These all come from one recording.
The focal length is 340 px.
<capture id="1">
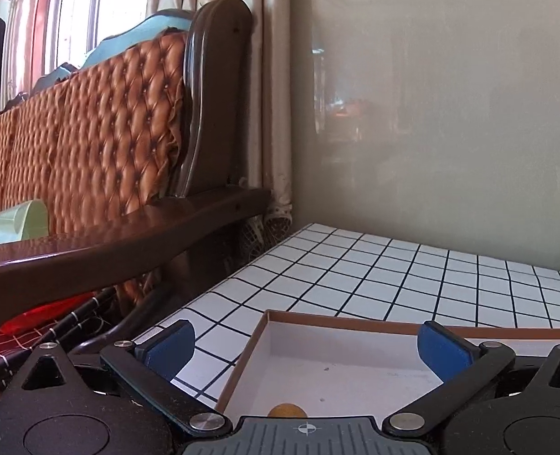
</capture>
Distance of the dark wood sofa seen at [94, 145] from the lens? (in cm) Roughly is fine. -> The scene depth at the dark wood sofa seen at [94, 145] is 59 cm.
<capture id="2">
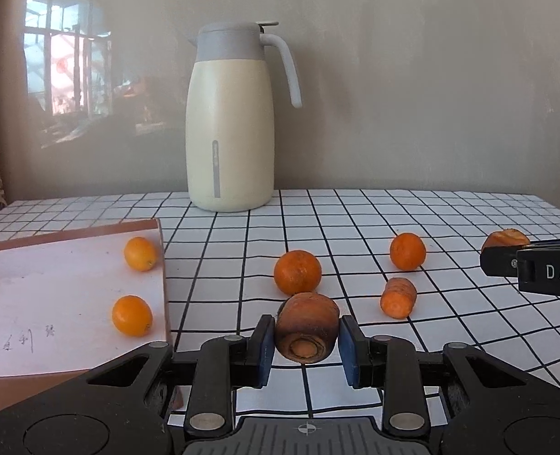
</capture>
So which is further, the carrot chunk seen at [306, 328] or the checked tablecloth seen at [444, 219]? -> Given the carrot chunk seen at [306, 328] and the checked tablecloth seen at [444, 219], the farther one from the lens is the checked tablecloth.
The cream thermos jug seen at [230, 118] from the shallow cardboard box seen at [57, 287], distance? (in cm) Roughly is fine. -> The segment joining the cream thermos jug seen at [230, 118] and the shallow cardboard box seen at [57, 287] has a length of 30 cm.
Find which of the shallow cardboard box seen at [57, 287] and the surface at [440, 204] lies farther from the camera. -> Between the shallow cardboard box seen at [57, 287] and the surface at [440, 204], the object deeper in the scene is the surface at [440, 204].
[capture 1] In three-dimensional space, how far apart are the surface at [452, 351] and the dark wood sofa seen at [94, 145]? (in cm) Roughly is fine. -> The dark wood sofa seen at [94, 145] lies at a distance from the surface at [452, 351] of about 68 cm.
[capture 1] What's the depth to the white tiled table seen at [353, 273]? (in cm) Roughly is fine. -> In camera coordinates, the white tiled table seen at [353, 273] has a depth of 42 cm.
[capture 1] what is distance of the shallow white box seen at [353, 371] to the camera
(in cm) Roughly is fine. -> The picture puts the shallow white box seen at [353, 371] at a depth of 25 cm.
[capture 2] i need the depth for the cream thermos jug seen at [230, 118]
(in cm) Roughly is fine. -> The range from the camera to the cream thermos jug seen at [230, 118] is 44 cm.
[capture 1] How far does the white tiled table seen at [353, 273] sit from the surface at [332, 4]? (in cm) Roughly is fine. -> The Euclidean distance from the surface at [332, 4] to the white tiled table seen at [353, 273] measures 46 cm.
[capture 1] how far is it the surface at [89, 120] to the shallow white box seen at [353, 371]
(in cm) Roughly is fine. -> The segment joining the surface at [89, 120] and the shallow white box seen at [353, 371] has a length of 68 cm.
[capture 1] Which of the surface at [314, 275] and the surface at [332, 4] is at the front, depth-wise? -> Checking the surface at [314, 275] against the surface at [332, 4], the one with less depth is the surface at [314, 275].
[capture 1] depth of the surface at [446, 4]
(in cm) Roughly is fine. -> Judging by eye, the surface at [446, 4] is 41 cm from the camera.
